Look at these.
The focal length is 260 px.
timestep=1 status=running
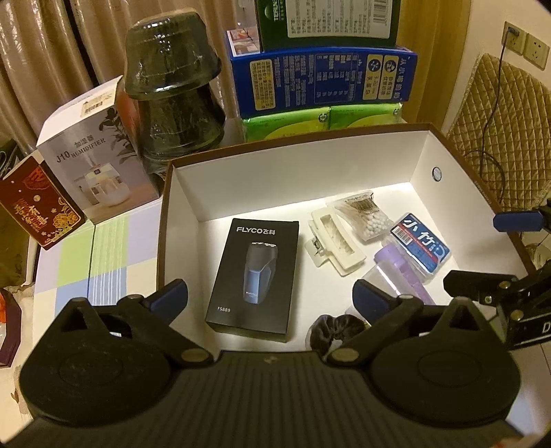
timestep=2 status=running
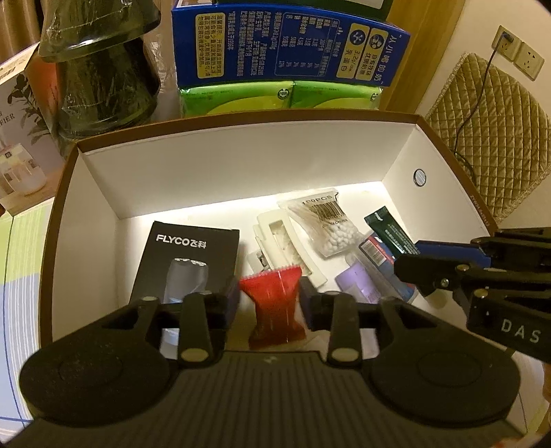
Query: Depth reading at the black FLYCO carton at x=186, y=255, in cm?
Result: 19.7
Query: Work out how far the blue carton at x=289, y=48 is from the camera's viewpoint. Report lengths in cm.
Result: 23.1
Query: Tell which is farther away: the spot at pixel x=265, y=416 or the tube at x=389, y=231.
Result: tube at x=389, y=231
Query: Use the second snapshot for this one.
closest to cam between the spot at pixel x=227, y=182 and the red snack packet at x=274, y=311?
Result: red snack packet at x=274, y=311
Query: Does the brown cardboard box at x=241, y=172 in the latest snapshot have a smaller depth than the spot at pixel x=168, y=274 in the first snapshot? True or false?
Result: False
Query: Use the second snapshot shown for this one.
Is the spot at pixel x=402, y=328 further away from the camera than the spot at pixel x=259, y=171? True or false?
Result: False
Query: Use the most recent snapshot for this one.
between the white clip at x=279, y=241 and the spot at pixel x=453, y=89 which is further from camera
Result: spot at pixel x=453, y=89
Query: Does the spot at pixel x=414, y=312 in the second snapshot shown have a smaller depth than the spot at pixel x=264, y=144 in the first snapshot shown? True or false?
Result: True
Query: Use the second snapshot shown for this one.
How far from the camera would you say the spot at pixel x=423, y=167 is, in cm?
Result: 24.8
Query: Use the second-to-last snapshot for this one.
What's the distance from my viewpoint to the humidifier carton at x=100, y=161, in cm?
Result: 29.7
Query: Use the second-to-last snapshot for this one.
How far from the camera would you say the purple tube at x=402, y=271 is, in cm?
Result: 26.3
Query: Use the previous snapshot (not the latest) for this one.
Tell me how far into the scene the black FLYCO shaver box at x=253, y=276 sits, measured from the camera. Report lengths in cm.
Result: 25.5
